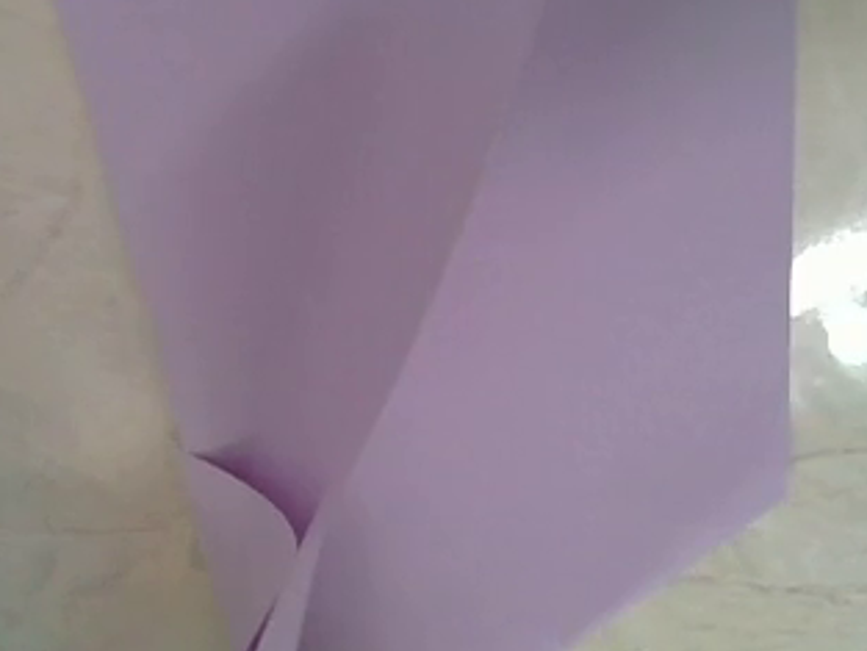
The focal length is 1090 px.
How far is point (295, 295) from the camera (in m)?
0.170
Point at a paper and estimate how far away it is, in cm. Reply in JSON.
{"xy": [436, 51], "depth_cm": 13.9}
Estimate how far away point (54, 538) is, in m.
0.231
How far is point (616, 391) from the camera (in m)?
0.156
